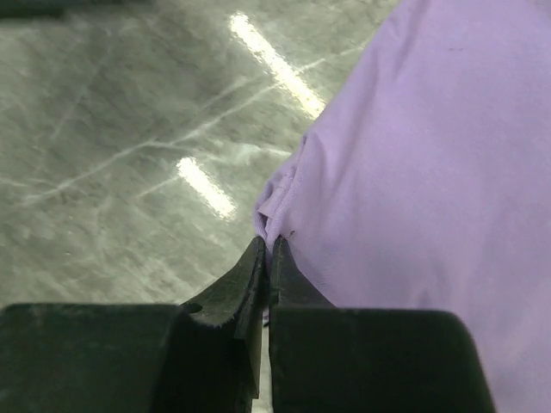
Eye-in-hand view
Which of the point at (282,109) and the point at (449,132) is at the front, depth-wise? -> point at (449,132)
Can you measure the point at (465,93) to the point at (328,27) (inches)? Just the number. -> 3.5
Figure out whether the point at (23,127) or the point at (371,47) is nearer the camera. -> point at (371,47)
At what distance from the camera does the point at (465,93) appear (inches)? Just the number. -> 6.9
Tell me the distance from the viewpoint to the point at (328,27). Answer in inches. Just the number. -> 8.0
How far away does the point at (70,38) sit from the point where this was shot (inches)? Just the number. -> 8.7
